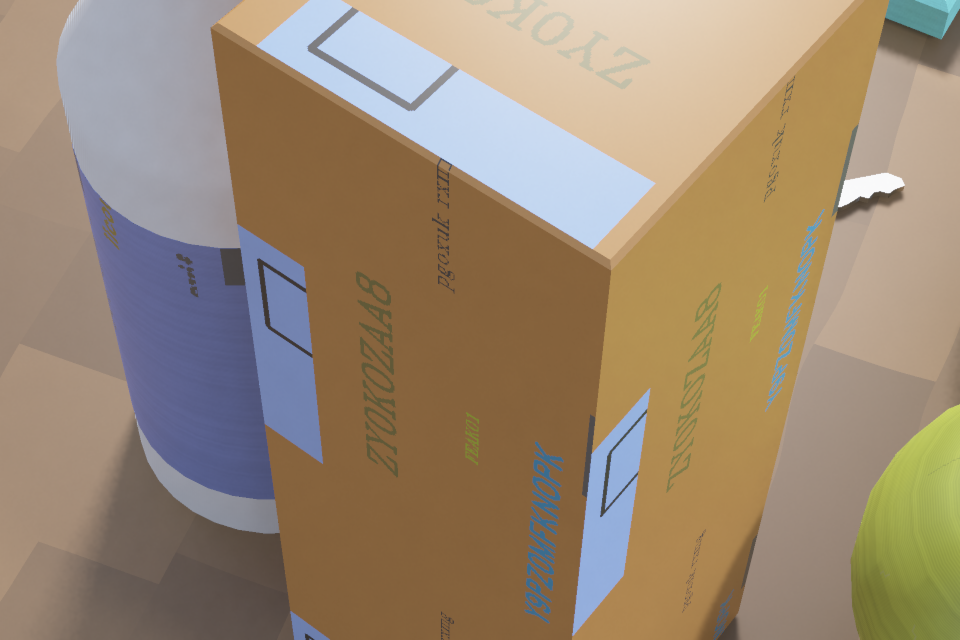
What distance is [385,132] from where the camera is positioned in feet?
0.867

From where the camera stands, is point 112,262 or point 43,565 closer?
point 112,262

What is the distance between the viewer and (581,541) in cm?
30.6

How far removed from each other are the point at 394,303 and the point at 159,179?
0.261ft

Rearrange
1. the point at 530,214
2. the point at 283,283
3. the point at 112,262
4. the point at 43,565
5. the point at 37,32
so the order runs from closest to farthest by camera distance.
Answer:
the point at 530,214, the point at 283,283, the point at 112,262, the point at 43,565, the point at 37,32

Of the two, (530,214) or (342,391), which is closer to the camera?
(530,214)

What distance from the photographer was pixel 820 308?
1.615 ft

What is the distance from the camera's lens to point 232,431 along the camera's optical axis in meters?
0.420

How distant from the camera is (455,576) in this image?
0.346 metres

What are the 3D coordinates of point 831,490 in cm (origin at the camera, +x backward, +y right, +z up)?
(-46.1, 8.1, -3.9)

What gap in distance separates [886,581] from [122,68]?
175 mm

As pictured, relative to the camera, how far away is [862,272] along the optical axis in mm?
499

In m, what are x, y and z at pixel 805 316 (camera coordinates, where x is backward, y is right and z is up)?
(-0.349, 0.057, 0.001)

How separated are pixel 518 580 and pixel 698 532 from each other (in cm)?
5.1

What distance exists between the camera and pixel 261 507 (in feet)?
1.456

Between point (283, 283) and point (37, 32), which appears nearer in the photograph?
point (283, 283)

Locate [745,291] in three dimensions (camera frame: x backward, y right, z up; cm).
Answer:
(-30.8, 4.1, 0.4)

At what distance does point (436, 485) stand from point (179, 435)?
118 mm

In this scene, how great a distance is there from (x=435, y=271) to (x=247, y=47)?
40mm

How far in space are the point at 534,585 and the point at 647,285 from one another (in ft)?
0.260

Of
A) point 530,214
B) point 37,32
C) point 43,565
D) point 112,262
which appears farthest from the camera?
point 37,32

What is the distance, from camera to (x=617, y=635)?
14.09 inches

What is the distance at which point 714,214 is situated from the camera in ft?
0.900
